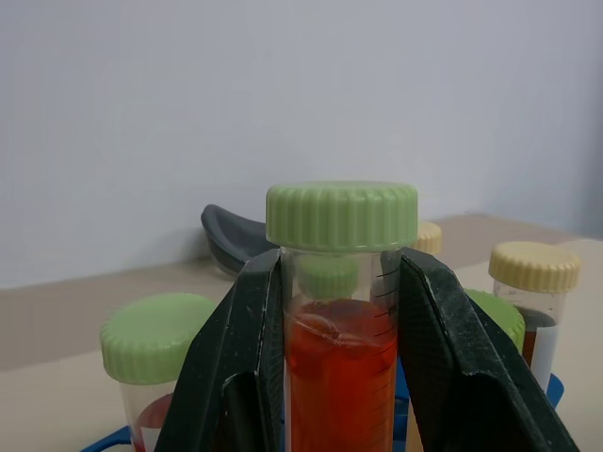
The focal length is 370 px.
* **the spot at pixel (x=125, y=325) distance from lens (millimeters):** 119
* **front-most of the spot at pixel (x=513, y=205), the spot at pixel (x=258, y=314):** spot at pixel (x=258, y=314)
* **camera depth of the spot at pixel (x=378, y=192) (millimeters):** 74
* **the spot at pixel (x=432, y=232) z-depth (millimeters):** 207
* **range the spot at pixel (x=125, y=325) to the spot at pixel (x=529, y=250) (millimeters):** 162
* **true distance the spot at pixel (x=513, y=205) to the spot at pixel (x=526, y=281) (millimeters):** 767
* **the spot at pixel (x=526, y=281) range from camera (millimeters):** 153
